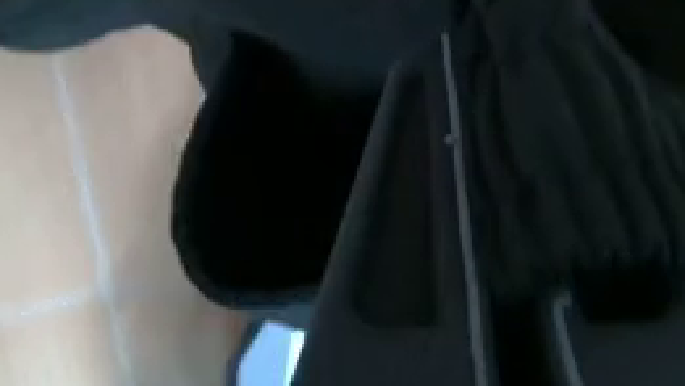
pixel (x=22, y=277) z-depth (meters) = 1.22
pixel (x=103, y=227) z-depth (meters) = 1.23
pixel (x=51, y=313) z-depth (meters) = 1.23
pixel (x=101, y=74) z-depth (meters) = 1.20
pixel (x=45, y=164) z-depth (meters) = 1.21
